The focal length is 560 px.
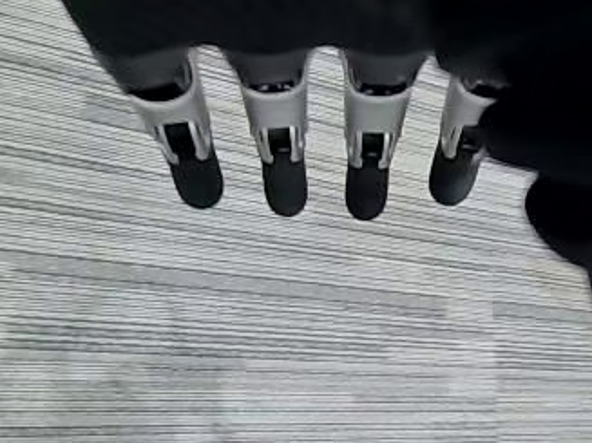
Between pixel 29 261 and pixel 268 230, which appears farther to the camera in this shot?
pixel 268 230

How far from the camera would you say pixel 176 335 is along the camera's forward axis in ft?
2.080

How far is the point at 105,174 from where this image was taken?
66.4 centimetres

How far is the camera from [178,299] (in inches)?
25.48

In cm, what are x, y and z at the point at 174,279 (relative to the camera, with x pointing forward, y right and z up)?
(65.2, -13.4, -6.7)

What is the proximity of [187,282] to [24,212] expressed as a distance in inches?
6.75

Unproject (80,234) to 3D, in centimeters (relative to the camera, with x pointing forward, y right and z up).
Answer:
(63.5, -22.3, -1.8)

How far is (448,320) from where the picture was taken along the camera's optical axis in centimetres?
76.4

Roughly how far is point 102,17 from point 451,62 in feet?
0.157

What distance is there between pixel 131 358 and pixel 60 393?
0.074 m

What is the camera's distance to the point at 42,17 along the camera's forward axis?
69.5 centimetres

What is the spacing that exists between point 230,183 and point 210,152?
21.47 inches

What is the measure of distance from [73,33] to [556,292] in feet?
2.409

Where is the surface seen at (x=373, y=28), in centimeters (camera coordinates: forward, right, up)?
(8.0, 1.1, 2.5)

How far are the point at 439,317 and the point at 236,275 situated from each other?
288 millimetres

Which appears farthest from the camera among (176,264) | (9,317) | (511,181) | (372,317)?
(511,181)

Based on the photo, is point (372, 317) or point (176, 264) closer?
point (176, 264)

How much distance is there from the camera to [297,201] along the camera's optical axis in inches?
7.80

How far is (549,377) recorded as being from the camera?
0.804 metres

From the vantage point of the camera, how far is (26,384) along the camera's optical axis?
57.1 cm

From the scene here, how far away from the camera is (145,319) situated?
0.628m

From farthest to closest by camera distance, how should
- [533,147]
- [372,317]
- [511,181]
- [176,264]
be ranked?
[511,181]
[372,317]
[176,264]
[533,147]

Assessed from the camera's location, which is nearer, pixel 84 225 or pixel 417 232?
pixel 84 225
